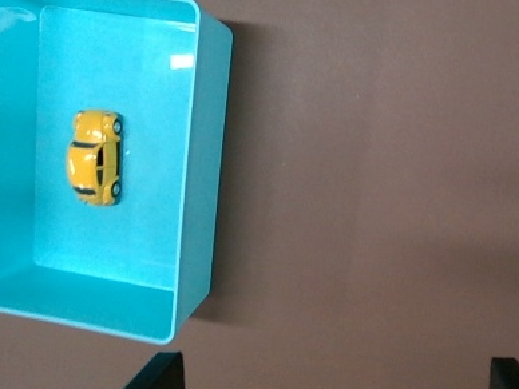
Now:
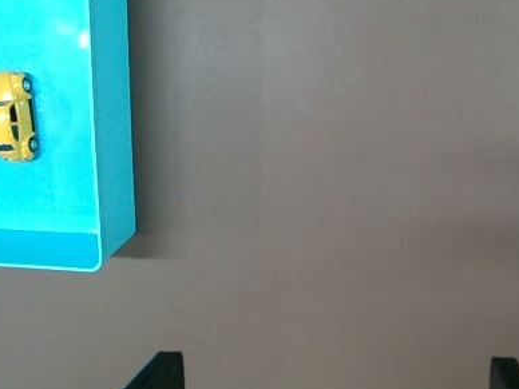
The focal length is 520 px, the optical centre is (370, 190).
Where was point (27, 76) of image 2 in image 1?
[119, 118]
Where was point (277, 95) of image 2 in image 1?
[382, 163]
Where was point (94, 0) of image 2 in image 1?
[202, 51]
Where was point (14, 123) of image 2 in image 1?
[99, 167]
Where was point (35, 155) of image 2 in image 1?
[116, 201]
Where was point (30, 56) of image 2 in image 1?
[125, 97]
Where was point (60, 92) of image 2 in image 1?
[151, 138]
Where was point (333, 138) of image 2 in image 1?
[440, 216]
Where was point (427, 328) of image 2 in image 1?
out of view
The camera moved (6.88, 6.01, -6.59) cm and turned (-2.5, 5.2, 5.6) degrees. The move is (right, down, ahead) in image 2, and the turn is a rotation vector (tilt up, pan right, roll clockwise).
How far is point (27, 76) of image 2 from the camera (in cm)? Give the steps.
Match in image 1: (119, 118)
Lens distortion: small
Corrected for the turn = (119, 118) rotated by (2.5, -5.2, -5.6) degrees = (49, 119)
Parallax in y = 119 - 76 = 43 px
Pixels from centre = 119 - 190 = -71 px
Depth = (focal length * move down - pixels from centre * move ahead) / parallax = (520 * 6.01 - (-71) * (-6.59)) / 43 = (3125.2 - 467.89) / 43 = 2657.31 / 43 = 61.8 cm
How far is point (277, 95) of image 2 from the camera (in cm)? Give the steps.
Match in image 1: (382, 163)
Lens distortion: small
Corrected for the turn = (382, 163) rotated by (2.5, -5.2, -5.6) degrees = (331, 141)
Parallax in x = 331 - 277 = 54 px
Pixels from centre = 331 - 370 = -39 px
Depth = (focal length * move right - pixels from centre * move ahead) / parallax = (520 * 6.88 - (-39) * (-6.59)) / 54 = (3577.6 - 257.01) / 54 = 3320.59 / 54 = 61.5 cm
